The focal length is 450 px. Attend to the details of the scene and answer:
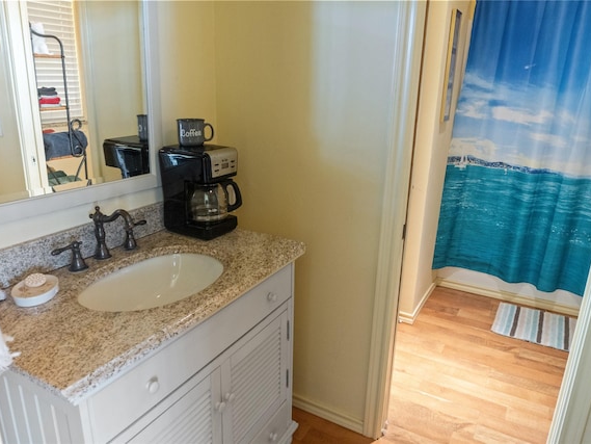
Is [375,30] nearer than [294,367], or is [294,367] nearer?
[375,30]

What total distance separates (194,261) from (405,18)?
42.0 inches

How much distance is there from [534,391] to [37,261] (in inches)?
92.1

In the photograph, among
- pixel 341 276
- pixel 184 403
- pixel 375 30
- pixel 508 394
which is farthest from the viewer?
pixel 508 394

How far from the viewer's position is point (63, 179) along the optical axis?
1339mm

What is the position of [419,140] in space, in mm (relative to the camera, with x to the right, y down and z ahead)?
(725, -476, 2646)

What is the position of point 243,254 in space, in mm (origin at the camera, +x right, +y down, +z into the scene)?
(-174, 108, 1493)

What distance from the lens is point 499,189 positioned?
2998 mm

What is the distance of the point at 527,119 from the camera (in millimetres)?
2838

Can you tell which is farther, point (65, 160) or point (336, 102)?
point (336, 102)

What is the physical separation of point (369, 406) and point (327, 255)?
0.68m

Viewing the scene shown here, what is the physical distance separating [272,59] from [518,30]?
71.8 inches

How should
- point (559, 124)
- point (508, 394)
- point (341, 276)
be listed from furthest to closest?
1. point (559, 124)
2. point (508, 394)
3. point (341, 276)

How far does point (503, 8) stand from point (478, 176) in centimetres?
103

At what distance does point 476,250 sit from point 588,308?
6.13 ft

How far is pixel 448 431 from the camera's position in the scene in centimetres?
201

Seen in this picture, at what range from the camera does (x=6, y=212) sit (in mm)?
1185

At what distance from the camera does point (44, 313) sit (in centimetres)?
108

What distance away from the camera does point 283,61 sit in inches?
67.5

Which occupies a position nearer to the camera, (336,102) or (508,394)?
(336,102)

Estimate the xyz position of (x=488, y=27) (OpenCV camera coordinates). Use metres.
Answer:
(1.19, -1.20, 2.79)

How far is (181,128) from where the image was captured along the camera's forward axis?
1568 mm

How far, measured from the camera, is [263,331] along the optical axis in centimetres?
150
